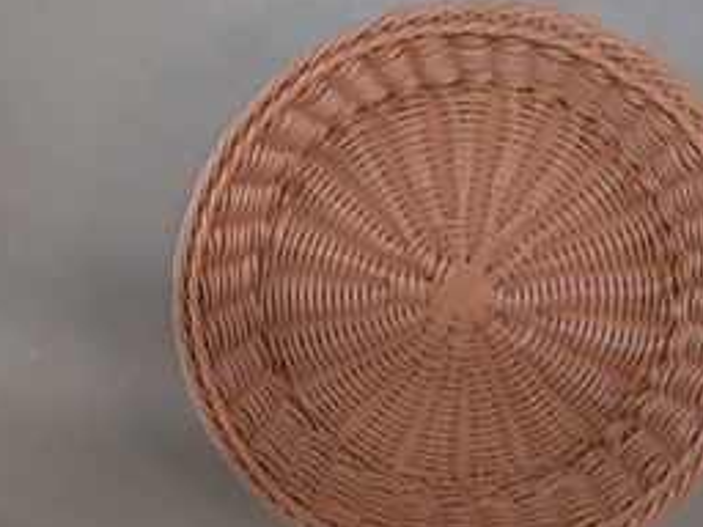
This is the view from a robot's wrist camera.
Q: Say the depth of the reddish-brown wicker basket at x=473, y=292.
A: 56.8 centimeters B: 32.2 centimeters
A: A: 56.8 centimeters
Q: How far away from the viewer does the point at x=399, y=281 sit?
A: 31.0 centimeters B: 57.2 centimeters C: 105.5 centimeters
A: B: 57.2 centimeters
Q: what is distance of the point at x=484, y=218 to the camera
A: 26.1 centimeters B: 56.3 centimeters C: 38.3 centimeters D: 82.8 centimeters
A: B: 56.3 centimeters
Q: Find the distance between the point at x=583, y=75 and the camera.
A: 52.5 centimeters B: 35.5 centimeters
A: A: 52.5 centimeters
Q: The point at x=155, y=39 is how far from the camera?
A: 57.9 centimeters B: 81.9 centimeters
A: A: 57.9 centimeters
